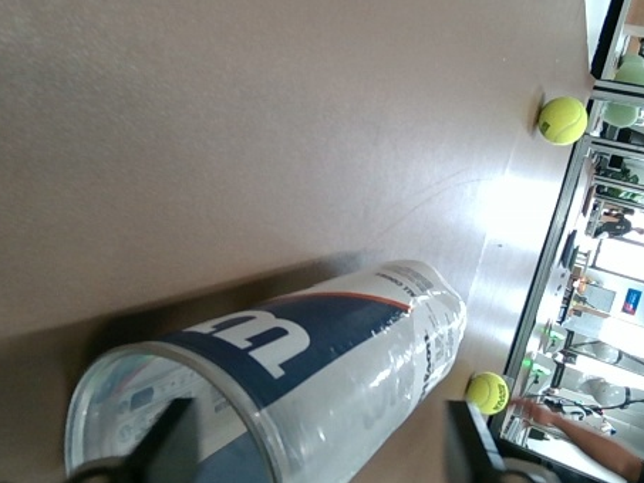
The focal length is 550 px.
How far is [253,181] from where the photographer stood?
0.714 feet

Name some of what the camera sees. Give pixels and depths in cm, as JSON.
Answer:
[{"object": "can", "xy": [322, 368], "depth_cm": 17.7}]

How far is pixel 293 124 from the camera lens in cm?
23.0

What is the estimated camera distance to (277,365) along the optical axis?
0.165 m

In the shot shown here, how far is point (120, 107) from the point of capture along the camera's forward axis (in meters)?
0.153

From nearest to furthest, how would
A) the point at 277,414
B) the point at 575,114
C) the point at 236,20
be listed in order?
the point at 277,414, the point at 236,20, the point at 575,114

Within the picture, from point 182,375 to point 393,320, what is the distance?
3.38 inches

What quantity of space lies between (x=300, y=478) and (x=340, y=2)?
187 millimetres

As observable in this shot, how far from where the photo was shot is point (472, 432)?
0.133 metres

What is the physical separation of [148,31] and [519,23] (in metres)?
0.475

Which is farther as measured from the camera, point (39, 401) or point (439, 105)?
point (439, 105)

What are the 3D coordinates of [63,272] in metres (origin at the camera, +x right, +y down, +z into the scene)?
(-0.070, 0.008, 0.153)

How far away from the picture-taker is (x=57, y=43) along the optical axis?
13.3 cm

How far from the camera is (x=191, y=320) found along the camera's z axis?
0.684 feet

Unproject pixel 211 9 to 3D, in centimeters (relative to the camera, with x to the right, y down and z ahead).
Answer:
(-3.4, -7.2, 17.2)

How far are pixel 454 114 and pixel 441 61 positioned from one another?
0.067m

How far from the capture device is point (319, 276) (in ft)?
0.966

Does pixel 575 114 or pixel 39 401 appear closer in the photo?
pixel 39 401
